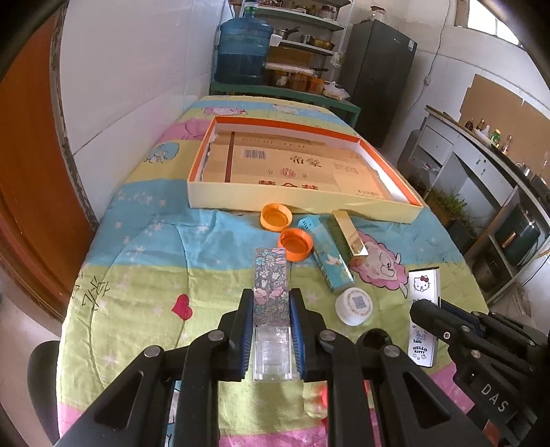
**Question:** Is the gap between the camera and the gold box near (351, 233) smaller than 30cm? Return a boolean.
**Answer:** true

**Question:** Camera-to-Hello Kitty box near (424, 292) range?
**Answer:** 12.2cm

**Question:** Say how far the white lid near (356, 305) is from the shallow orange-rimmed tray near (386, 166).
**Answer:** 27.9cm

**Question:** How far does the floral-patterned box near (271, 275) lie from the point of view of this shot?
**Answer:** 12.1cm

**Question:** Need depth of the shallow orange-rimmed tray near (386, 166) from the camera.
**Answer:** 31.5cm

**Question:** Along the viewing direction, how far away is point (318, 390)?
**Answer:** 11.4cm

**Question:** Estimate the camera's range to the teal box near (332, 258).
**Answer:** 17.9cm

